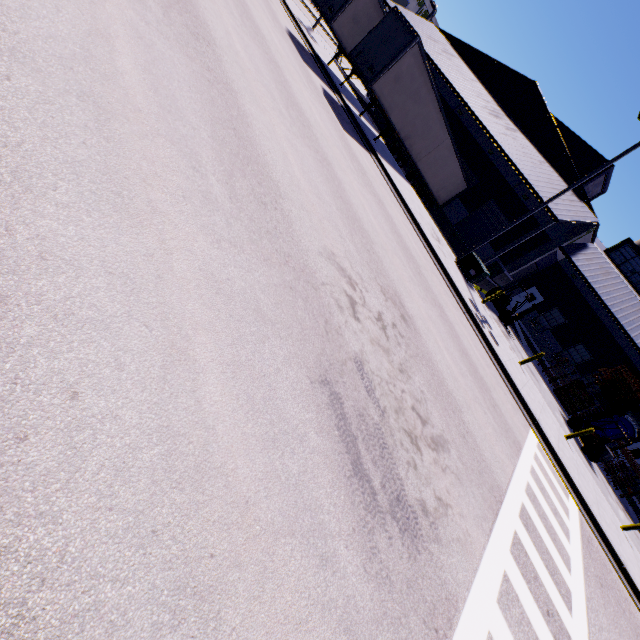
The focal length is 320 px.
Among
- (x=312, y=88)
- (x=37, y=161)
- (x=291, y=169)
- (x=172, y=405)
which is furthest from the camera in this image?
(x=312, y=88)

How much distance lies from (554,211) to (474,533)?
20.5 meters

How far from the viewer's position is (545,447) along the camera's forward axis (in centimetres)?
1206

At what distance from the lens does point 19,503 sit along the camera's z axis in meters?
1.76

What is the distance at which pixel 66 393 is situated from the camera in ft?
7.09

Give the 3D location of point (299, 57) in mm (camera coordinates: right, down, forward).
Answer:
(-1042, -13343, 16266)

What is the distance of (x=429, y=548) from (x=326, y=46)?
36.3 metres

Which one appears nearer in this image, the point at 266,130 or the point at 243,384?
the point at 243,384

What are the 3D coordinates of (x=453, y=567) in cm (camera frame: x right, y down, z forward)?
(180, 334, 432)

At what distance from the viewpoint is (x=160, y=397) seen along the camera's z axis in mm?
2607

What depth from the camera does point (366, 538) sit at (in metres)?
3.46

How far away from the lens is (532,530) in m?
7.09

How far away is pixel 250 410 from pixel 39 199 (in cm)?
259

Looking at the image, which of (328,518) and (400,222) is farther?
(400,222)

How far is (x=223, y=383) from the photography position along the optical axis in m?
3.12

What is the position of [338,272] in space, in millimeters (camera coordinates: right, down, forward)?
(372, -954, 6430)

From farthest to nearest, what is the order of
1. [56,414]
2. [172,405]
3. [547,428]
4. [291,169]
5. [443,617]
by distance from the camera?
1. [547,428]
2. [291,169]
3. [443,617]
4. [172,405]
5. [56,414]

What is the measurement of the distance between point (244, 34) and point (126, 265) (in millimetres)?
11622

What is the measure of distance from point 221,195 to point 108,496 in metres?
4.01

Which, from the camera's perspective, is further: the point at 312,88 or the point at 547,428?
the point at 312,88

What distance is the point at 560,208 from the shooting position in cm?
1983

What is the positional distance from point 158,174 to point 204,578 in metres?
4.16

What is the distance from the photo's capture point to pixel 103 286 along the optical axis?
2.73 meters
